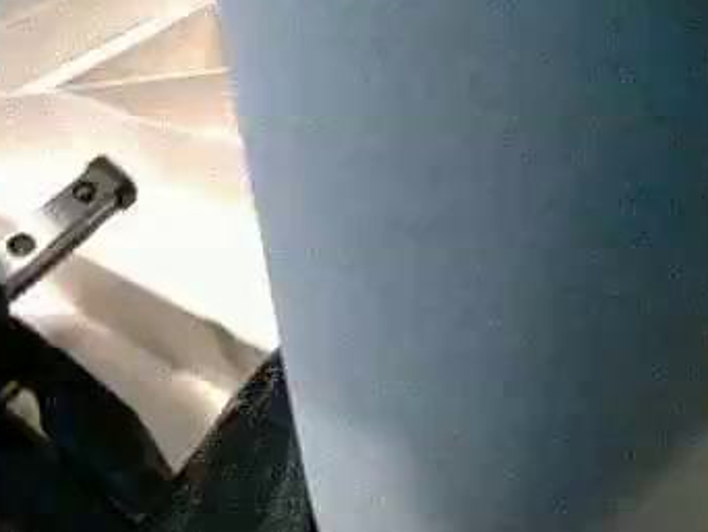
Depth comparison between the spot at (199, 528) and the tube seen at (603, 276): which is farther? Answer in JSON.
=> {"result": "spot at (199, 528)"}
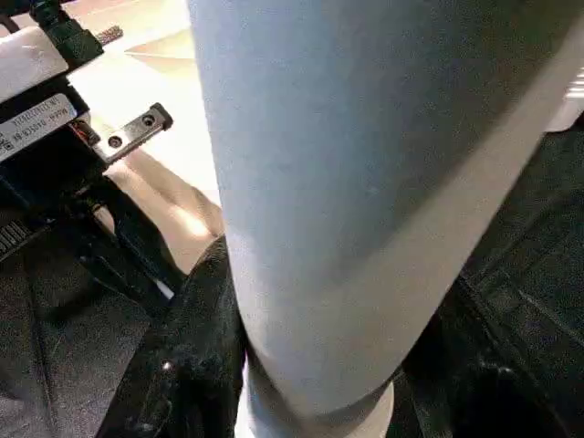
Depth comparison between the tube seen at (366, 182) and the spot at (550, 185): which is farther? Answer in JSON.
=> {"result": "spot at (550, 185)"}
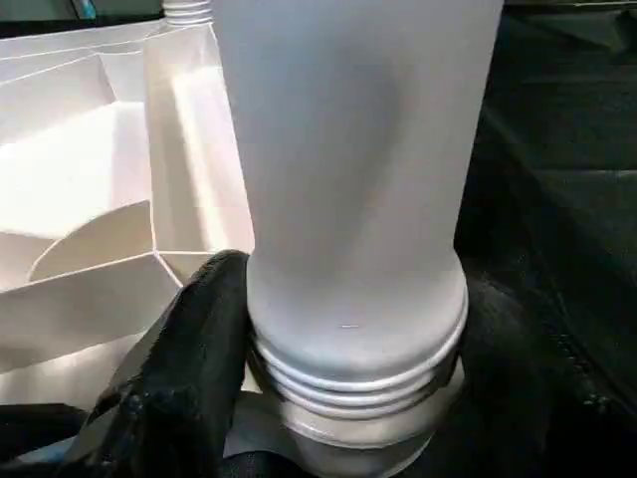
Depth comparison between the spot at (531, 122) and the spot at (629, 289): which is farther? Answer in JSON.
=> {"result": "spot at (531, 122)"}
